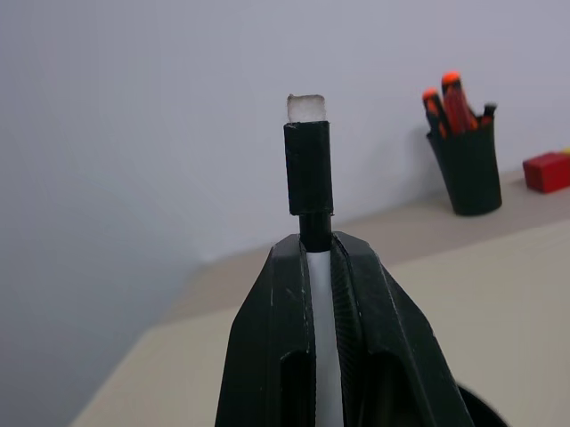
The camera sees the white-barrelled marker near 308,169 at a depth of 91 mm.
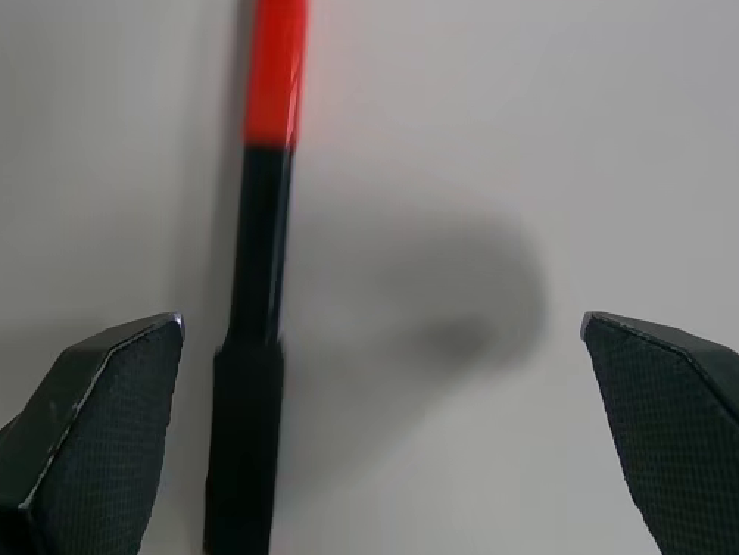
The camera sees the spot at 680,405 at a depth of 77 mm.
